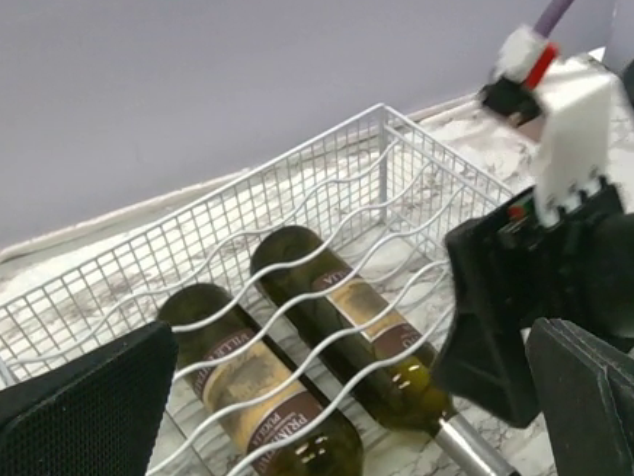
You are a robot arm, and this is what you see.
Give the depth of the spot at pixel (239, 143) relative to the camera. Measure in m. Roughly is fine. Approximately 0.74 metres
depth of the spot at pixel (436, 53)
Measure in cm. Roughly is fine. Approximately 77 centimetres
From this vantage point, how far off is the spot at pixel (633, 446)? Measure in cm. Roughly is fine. Approximately 9 centimetres
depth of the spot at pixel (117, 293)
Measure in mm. Approximately 639 millimetres
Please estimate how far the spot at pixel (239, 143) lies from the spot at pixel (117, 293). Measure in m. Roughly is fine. Approximately 0.22 metres
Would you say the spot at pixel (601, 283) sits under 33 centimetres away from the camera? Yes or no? Yes
